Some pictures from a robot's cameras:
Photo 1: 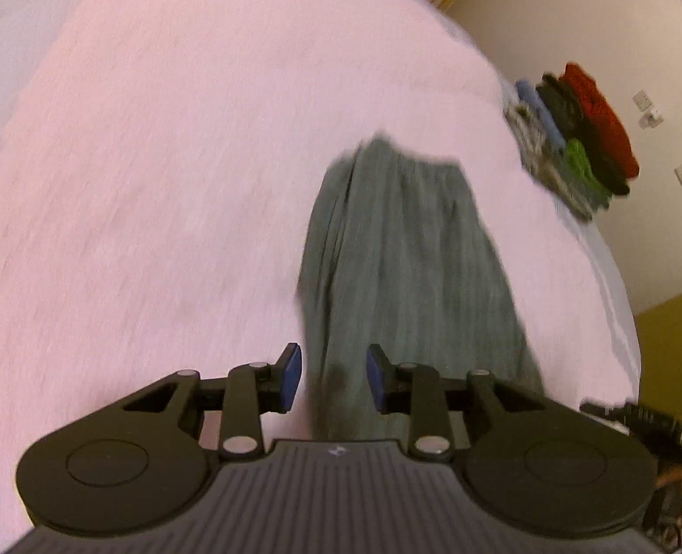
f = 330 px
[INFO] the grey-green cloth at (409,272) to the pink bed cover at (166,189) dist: 20.5 cm.
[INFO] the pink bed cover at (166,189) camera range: 21.5 cm.
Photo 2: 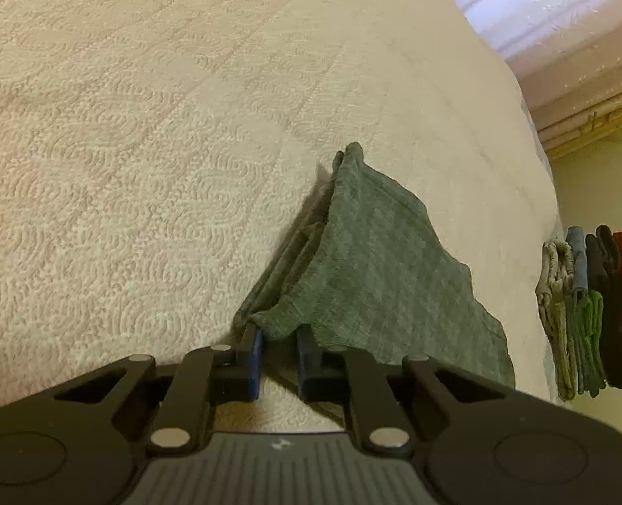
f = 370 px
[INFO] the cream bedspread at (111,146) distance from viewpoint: 15.8 cm.
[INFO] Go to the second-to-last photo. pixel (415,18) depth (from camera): 61.8 cm.
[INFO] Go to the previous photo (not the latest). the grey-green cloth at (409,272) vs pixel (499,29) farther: Pixel (499,29).
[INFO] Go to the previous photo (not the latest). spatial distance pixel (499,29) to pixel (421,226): 178.7 cm.
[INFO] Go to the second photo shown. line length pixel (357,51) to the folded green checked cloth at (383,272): 27.7 cm.
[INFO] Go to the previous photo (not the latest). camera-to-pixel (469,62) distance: 61.0 cm.
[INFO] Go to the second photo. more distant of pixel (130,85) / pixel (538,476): Pixel (130,85).
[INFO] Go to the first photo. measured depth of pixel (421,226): 29.4 cm.
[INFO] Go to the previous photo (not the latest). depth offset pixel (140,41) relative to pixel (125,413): 18.9 cm.
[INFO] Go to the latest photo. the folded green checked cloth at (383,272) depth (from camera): 22.6 cm.
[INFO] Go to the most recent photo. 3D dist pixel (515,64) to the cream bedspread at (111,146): 175.4 cm.
